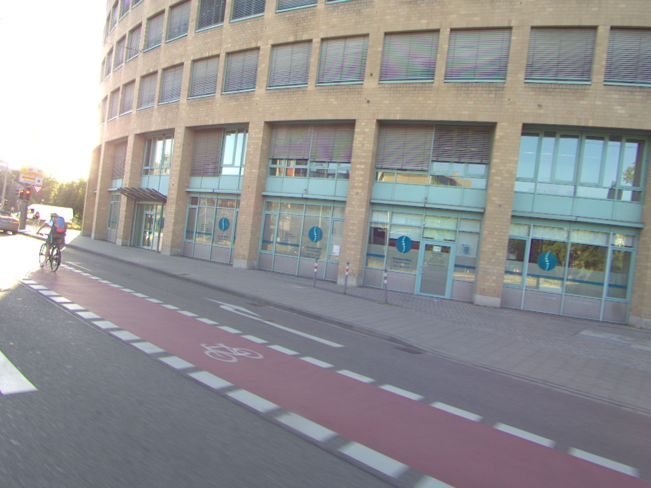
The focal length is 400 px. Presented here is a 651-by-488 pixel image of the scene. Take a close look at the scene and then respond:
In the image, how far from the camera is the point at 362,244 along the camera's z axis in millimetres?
16683

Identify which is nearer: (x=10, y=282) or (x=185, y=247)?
(x=10, y=282)

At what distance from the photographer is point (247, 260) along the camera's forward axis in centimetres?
1896

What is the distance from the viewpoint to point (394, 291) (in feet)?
55.0

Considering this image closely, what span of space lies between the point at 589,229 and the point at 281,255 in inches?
499

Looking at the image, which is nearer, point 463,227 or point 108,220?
point 463,227

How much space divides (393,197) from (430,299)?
4.43 metres

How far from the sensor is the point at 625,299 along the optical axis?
1478 cm

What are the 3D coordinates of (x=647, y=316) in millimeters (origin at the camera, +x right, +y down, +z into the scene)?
(11274, 2437, 13949)

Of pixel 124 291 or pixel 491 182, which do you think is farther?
pixel 491 182

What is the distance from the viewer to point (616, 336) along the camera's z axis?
11.4m

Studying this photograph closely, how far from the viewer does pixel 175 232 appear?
21.9 metres

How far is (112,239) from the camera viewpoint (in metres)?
28.4

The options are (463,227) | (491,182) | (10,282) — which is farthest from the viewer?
(463,227)

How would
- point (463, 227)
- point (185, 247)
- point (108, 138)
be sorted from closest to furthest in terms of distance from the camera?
point (463, 227) → point (185, 247) → point (108, 138)

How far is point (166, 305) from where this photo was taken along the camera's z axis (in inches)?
343

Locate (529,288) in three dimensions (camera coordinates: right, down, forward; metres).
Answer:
(7.86, 1.66, 15.43)

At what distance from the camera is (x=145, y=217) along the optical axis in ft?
81.9

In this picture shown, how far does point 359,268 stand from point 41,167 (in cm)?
3133

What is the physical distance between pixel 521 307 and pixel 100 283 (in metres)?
14.4

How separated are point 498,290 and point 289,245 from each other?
30.0 ft

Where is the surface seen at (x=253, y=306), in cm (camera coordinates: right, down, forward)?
(-194, 161, 1074)

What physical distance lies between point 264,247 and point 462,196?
935 cm
